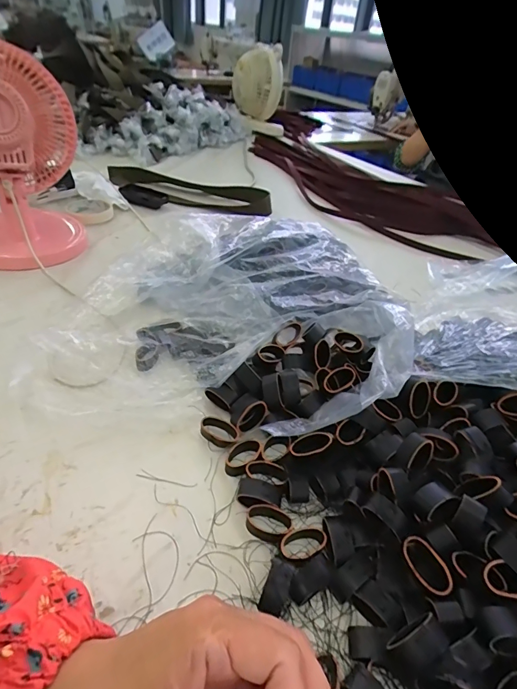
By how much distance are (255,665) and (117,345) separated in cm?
34.0

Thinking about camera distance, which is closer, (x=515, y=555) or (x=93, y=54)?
(x=515, y=555)

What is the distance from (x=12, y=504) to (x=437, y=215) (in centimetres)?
88.2

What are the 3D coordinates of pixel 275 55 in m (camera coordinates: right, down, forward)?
(0.050, -0.884, 1.174)

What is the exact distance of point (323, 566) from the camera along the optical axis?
11.48 inches

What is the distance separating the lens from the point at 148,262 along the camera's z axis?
1.715ft

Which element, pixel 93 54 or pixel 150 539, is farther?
pixel 93 54

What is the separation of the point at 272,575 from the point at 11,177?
2.088ft

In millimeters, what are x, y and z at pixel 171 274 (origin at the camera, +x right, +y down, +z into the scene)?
(-121, -96, 529)

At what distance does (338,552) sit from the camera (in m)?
0.302

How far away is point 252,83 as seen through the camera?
4.124 ft

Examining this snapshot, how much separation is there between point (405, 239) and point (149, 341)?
618mm

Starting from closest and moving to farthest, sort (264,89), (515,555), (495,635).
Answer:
1. (495,635)
2. (515,555)
3. (264,89)

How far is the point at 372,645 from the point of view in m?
0.258

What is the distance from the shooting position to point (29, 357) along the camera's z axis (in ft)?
1.360

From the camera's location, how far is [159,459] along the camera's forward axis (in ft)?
1.232

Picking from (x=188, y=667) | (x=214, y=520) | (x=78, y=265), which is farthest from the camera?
(x=78, y=265)

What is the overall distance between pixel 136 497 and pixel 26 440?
0.418 feet

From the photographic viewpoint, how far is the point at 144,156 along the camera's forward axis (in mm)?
1040

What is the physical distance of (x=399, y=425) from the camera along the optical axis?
0.379 m

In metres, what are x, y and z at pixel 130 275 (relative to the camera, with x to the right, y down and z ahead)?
(-0.165, -0.088, 0.493)

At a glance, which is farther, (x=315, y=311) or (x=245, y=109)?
(x=245, y=109)

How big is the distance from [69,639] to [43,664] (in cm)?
1.3
